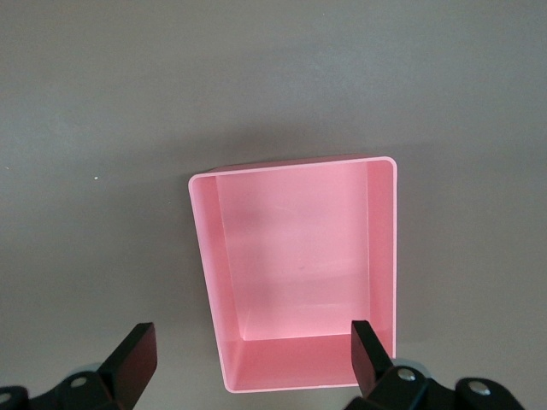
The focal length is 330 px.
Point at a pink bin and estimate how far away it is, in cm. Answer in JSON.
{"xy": [297, 238], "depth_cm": 50.6}
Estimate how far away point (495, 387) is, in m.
0.09
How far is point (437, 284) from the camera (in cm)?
52.0
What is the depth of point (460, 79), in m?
0.43
